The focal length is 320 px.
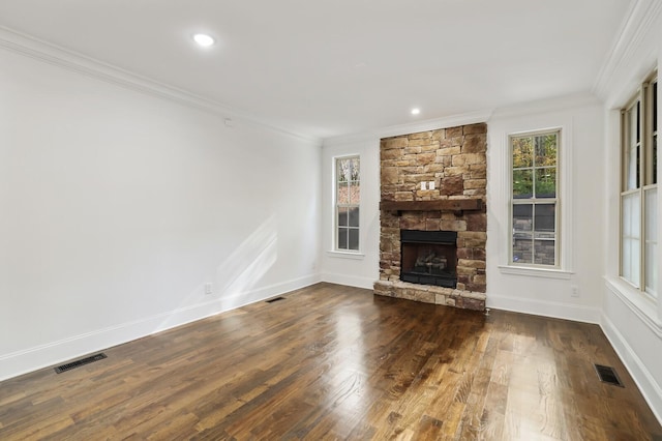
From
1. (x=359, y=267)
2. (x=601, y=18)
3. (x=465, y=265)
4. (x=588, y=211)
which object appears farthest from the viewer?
(x=359, y=267)

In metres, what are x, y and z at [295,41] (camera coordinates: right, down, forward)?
(-0.29, -1.47, 2.64)

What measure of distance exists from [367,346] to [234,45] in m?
2.99

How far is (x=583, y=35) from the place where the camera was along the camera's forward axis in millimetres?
2559

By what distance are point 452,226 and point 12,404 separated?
4902 millimetres

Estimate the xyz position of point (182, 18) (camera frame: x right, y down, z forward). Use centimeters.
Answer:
(-108, -148, 233)

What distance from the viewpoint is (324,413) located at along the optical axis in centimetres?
210

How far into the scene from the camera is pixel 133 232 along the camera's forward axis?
3.36 m

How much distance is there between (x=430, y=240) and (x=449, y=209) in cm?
59

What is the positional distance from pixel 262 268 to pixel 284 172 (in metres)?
1.63

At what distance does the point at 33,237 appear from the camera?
107 inches

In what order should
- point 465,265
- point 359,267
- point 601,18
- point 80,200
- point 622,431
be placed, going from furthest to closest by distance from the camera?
point 359,267, point 465,265, point 80,200, point 601,18, point 622,431

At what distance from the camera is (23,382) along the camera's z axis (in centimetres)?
250

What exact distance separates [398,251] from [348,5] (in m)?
3.79

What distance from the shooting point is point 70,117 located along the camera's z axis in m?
2.91

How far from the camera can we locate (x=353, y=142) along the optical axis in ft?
18.8

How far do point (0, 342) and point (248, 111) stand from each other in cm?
345

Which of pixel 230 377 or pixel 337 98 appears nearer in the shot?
pixel 230 377

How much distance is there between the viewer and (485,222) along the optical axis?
14.7 ft

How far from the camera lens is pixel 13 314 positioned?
2602 millimetres

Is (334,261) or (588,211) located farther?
(334,261)

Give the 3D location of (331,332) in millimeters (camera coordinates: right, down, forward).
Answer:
(6, 1240, 3527)
